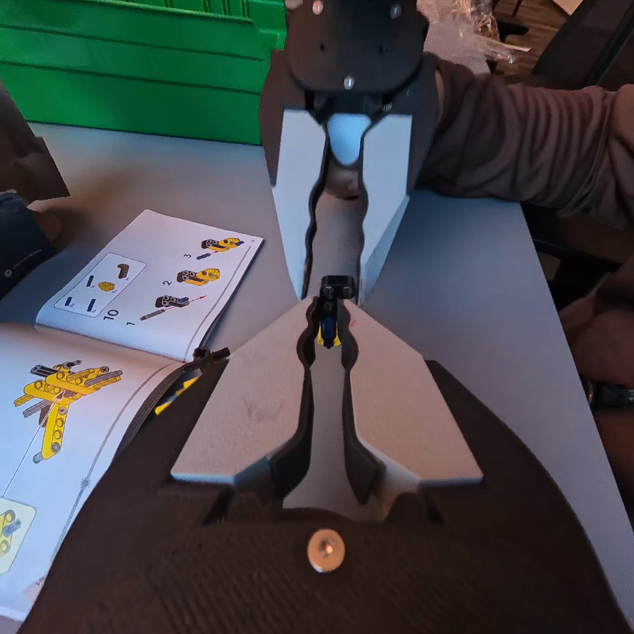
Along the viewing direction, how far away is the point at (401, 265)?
25.5 centimeters

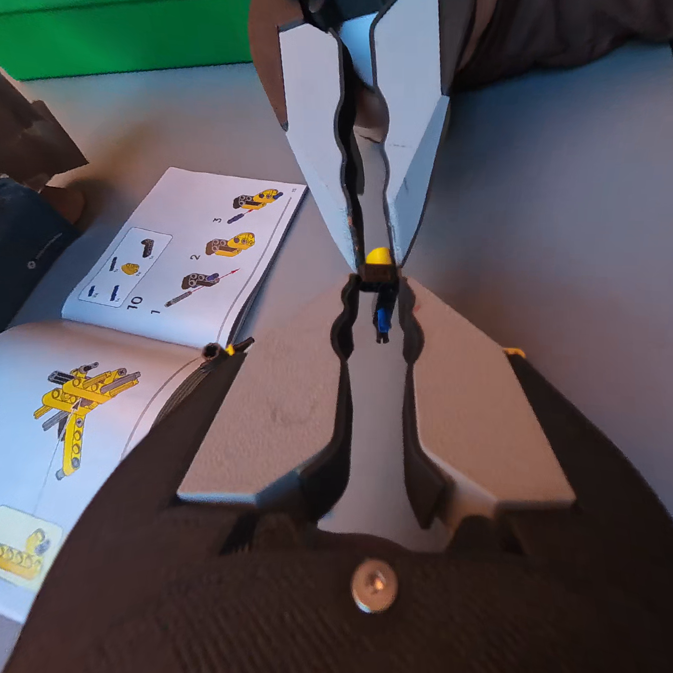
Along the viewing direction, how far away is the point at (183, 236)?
24.3 centimeters

